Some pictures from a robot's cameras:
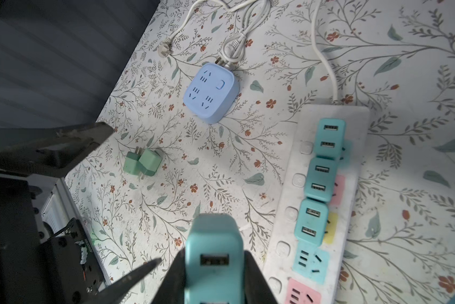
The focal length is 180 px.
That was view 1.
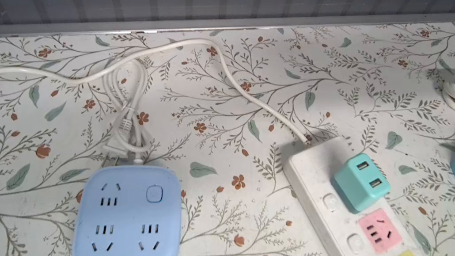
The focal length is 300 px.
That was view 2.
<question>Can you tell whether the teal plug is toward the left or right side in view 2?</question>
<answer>Right.</answer>
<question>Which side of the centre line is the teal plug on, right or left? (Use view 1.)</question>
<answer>Left.</answer>
